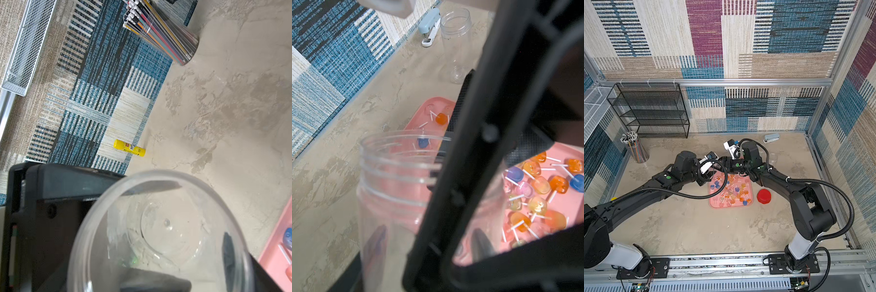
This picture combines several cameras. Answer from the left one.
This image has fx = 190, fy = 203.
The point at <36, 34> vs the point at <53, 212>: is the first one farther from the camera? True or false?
true
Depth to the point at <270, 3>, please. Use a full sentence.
The z-distance from the camera to the point at <270, 3> is 32.2 cm.
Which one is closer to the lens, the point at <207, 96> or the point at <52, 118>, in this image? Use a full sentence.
Of the point at <207, 96> and the point at <52, 118>, the shallower in depth is the point at <207, 96>.
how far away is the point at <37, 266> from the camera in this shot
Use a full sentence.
The range from the camera to the point at <37, 266> is 10.8 cm.
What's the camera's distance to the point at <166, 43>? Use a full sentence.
The distance from the camera to the point at <166, 43> is 48.3 cm.
